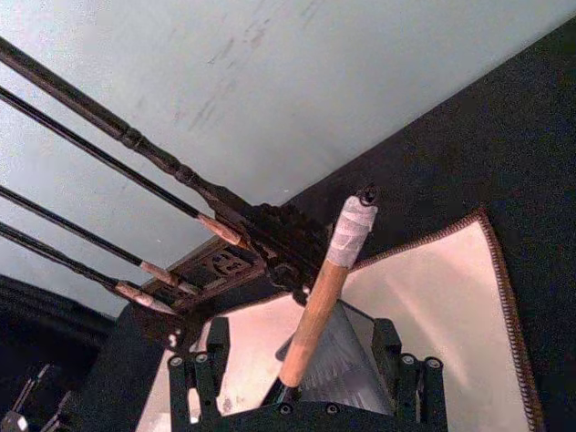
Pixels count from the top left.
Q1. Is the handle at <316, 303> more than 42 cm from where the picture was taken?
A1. Nope

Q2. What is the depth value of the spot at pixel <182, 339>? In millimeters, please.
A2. 459 mm

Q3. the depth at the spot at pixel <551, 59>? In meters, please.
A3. 0.261 m

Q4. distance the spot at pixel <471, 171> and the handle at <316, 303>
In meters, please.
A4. 0.168 m

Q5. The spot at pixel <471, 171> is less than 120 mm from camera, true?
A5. Nope

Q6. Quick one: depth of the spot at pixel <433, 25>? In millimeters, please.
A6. 294 mm

